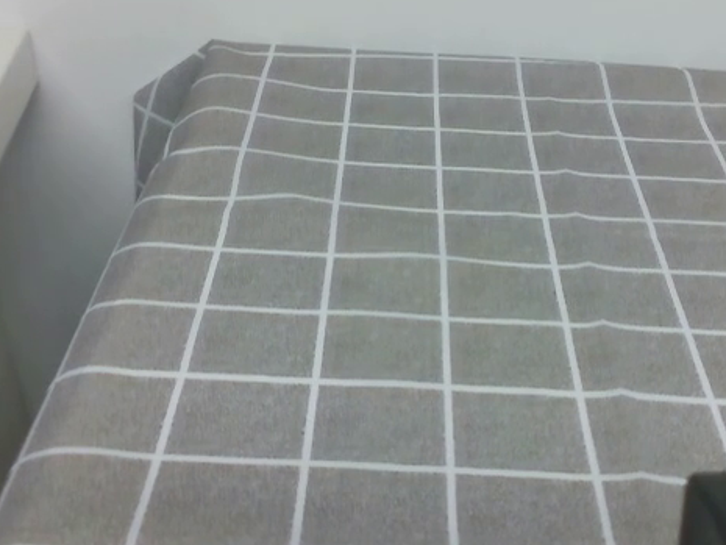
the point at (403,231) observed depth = 41.5 centimeters
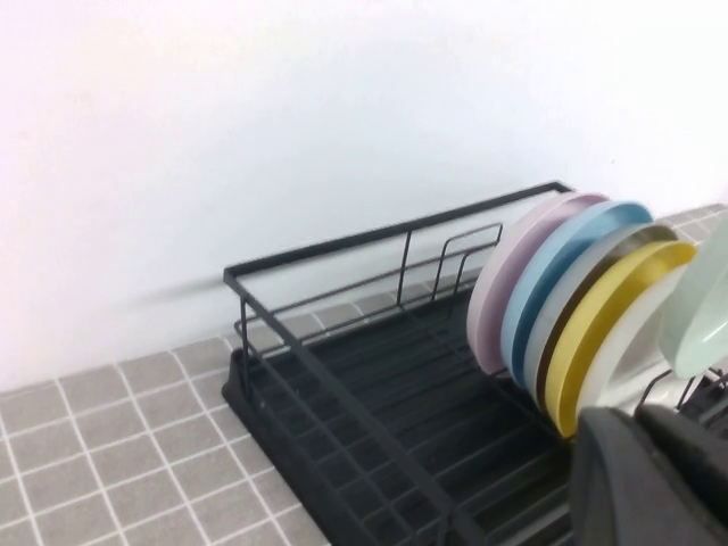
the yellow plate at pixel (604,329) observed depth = 50.3 centimeters
